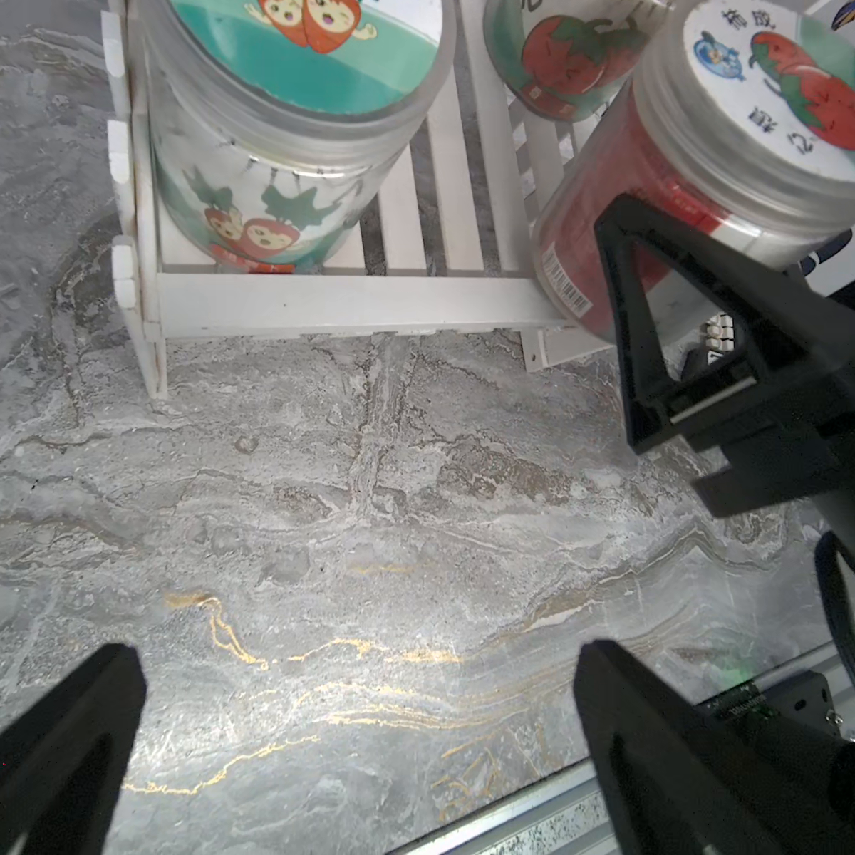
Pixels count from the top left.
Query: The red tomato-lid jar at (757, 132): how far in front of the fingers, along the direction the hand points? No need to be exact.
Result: 4 inches
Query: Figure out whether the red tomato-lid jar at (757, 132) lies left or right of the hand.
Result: right
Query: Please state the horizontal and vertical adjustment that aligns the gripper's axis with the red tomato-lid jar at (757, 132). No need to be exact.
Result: right 5 inches; up 4 inches
